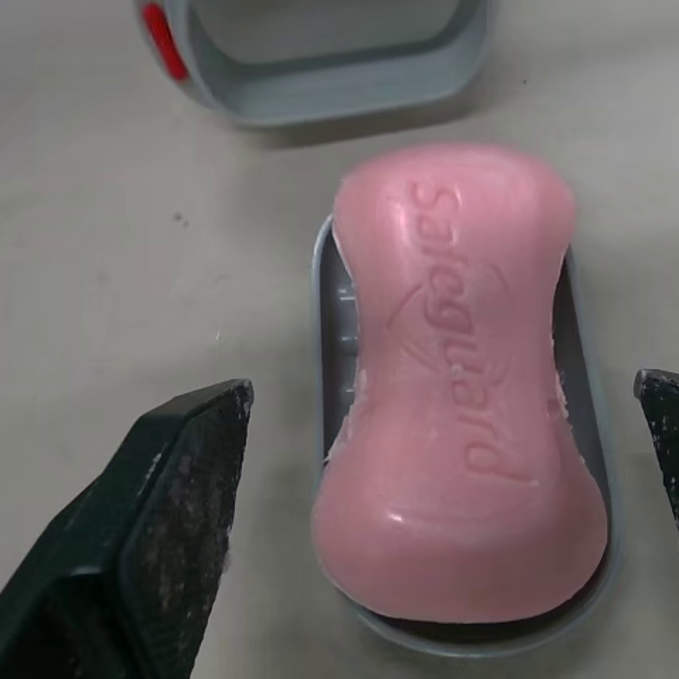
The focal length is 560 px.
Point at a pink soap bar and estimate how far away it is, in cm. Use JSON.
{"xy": [456, 426], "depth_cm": 9.0}
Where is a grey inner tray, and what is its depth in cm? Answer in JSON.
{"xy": [586, 426], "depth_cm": 11.2}
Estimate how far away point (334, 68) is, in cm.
13.6
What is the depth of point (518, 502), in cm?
8.7
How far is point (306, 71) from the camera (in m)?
0.14
